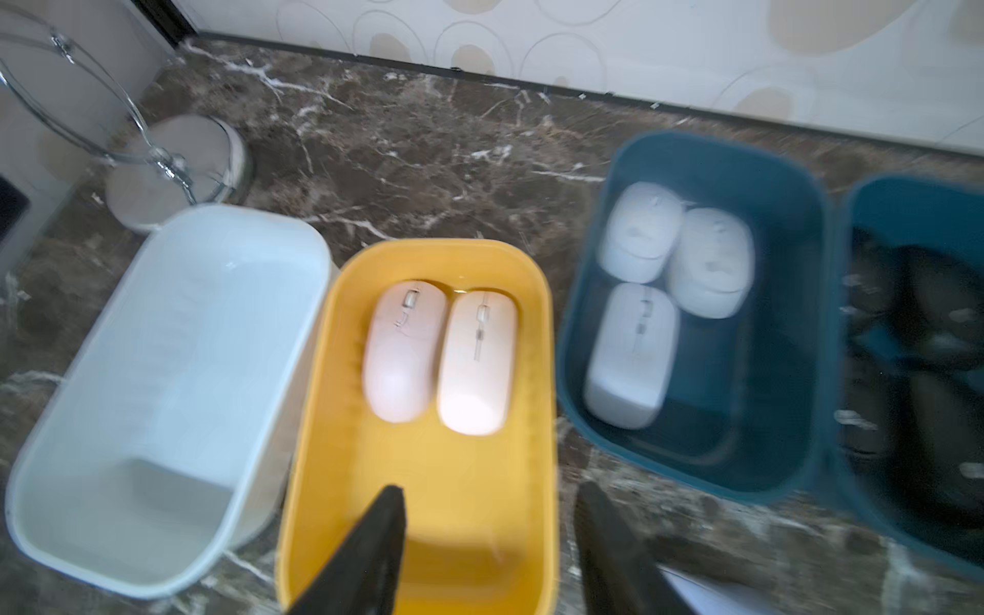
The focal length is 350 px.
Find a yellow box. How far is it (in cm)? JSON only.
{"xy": [479, 485], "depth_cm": 27.0}
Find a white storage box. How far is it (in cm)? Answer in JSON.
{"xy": [148, 477], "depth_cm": 28.6}
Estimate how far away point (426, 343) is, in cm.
27.6
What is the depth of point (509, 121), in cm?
38.6
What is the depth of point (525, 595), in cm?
22.0
